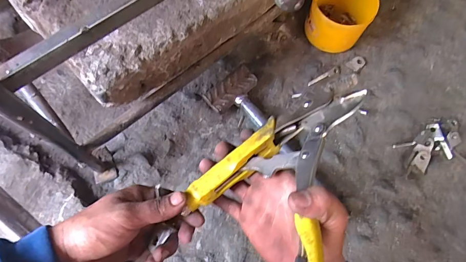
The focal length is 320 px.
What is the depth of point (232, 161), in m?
0.307
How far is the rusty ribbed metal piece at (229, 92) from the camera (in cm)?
58.3
